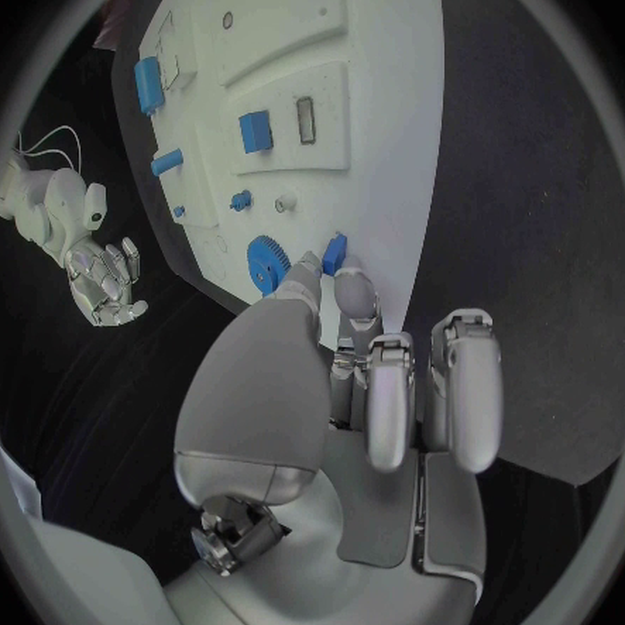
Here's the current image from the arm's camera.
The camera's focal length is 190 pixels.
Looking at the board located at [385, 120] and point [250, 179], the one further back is point [250, 179].
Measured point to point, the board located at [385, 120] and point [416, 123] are 0.017 meters apart.
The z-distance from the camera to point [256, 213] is 0.186 meters.
